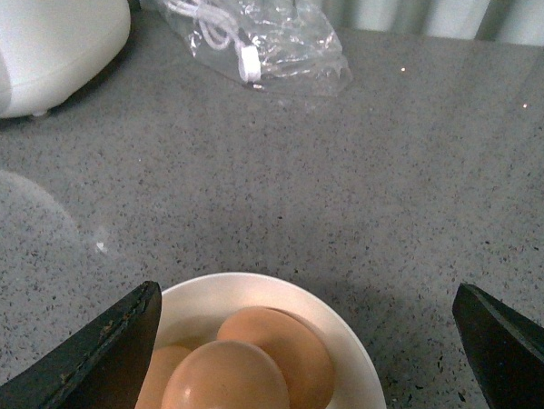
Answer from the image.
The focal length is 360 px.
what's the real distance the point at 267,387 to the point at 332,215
15.9 cm
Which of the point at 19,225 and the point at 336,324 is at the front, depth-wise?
Closer: the point at 336,324
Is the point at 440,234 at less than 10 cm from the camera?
no
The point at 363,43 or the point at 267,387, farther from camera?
The point at 363,43 is further.
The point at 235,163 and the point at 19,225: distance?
15.7 cm or so.
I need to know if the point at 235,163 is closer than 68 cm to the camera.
yes
